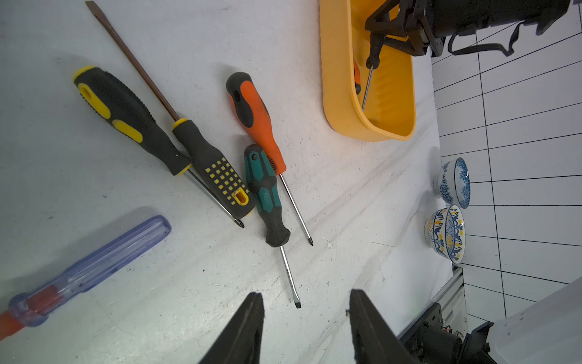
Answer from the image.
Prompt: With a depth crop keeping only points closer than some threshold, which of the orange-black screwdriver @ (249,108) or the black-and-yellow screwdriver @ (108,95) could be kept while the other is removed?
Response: The black-and-yellow screwdriver

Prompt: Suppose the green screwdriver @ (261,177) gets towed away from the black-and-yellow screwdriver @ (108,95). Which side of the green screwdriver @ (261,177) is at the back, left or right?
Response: Left

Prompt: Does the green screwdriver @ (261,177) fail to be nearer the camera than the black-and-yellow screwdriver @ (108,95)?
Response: Yes

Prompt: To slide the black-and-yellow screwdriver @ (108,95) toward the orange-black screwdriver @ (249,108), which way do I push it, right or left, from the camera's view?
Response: Right

